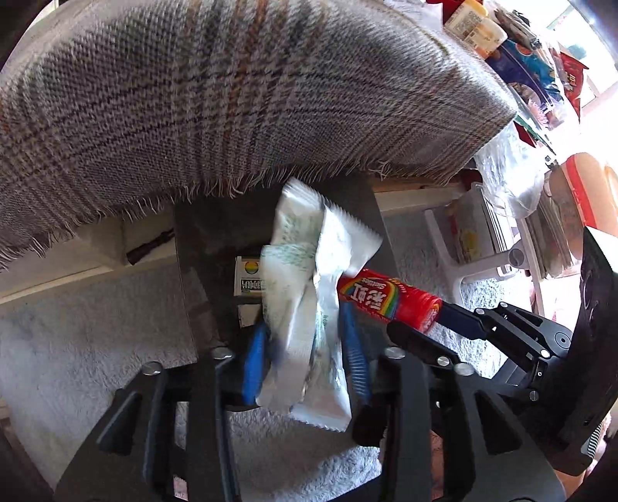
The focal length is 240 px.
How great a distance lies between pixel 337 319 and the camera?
4.17 inches

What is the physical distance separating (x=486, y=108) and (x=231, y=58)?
19.7cm

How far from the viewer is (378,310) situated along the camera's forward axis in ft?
0.500

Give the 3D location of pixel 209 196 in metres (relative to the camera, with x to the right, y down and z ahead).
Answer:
(-0.080, -0.042, 0.177)

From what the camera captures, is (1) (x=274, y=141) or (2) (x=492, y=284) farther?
(2) (x=492, y=284)

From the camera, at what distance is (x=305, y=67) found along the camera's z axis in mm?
84

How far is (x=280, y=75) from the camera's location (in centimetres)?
8.5

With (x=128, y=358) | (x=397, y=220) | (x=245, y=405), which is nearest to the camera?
(x=245, y=405)

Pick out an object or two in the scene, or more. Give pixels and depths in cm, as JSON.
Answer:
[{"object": "dark bin", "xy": [201, 239], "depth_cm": 17.0}, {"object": "white wrapper", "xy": [304, 293], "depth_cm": 10.4}, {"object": "small box", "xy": [249, 279], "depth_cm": 17.5}, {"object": "tube", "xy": [386, 301], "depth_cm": 15.1}]

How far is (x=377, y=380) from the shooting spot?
0.220ft

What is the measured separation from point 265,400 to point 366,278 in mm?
110

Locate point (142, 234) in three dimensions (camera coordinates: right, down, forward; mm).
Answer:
(-257, -22, 302)

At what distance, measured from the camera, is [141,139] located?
0.286ft

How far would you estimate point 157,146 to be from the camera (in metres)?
0.098

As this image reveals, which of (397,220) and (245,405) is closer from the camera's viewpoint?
(245,405)

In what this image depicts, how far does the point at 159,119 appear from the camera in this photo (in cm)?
8.2
